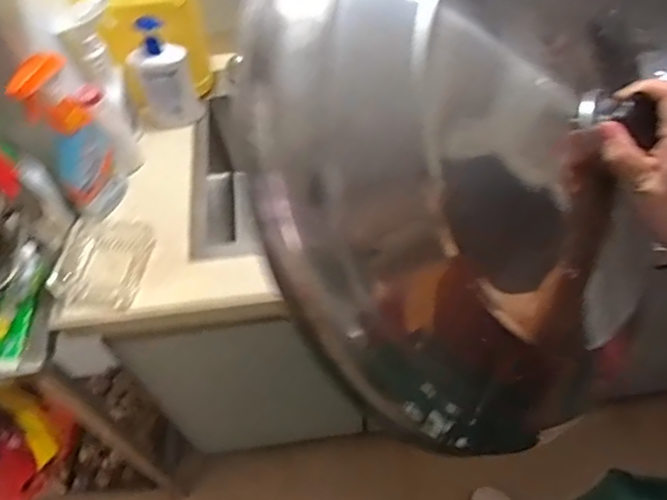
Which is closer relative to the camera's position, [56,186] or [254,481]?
[56,186]

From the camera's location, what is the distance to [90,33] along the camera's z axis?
0.884 m

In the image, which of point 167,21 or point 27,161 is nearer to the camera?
point 27,161

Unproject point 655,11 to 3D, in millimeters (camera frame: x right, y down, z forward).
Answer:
(567, -420, 999)

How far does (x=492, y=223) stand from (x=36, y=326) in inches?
25.60

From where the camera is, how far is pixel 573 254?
1.709 ft

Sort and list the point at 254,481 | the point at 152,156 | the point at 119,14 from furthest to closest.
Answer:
the point at 254,481 → the point at 152,156 → the point at 119,14

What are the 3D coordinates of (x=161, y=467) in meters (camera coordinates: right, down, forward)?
(-0.371, 0.469, 1.221)

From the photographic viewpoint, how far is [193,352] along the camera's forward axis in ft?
4.268

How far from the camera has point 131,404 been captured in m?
1.463

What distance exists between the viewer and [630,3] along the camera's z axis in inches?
38.76

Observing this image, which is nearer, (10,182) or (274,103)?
(274,103)

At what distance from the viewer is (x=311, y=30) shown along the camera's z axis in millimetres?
345

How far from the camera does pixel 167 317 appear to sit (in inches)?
33.14

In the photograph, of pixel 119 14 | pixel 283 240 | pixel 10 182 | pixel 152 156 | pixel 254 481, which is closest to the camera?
pixel 283 240

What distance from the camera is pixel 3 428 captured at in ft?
4.710

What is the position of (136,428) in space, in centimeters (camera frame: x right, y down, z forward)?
(-47.6, 43.1, 137.2)

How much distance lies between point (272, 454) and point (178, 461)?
0.238m

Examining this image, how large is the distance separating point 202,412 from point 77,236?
625 mm

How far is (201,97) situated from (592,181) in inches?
29.63

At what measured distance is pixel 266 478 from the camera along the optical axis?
145.5 cm

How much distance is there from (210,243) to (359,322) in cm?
54.6

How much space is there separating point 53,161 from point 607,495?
79.1cm
